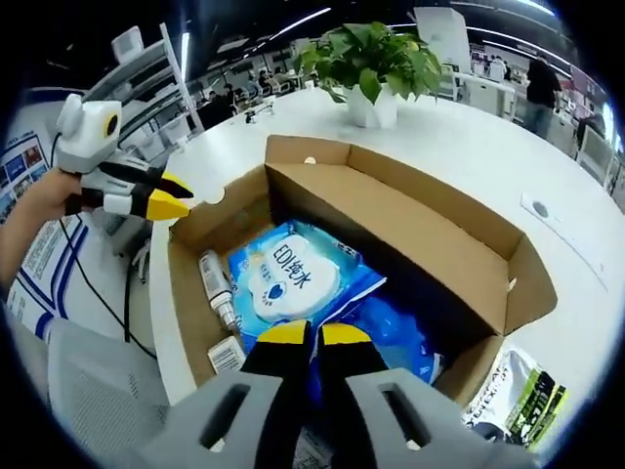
Question: From the camera, how far is the point at (295,285)?
Answer: 14.7 centimeters

Question: Could you tell me how far apart the point at (411,149) and the point at (227,149) really are?
Answer: 61.1 centimeters

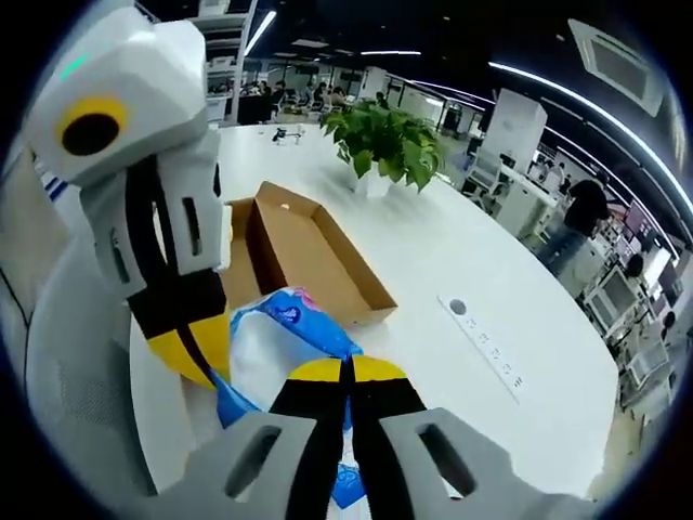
Question: From the camera, how far is the point at (358,303)?
Answer: 36.1 centimeters

Question: Could you tell me how far apart the point at (515,261) and the point at (358,303) really are?
Answer: 60.4 centimeters

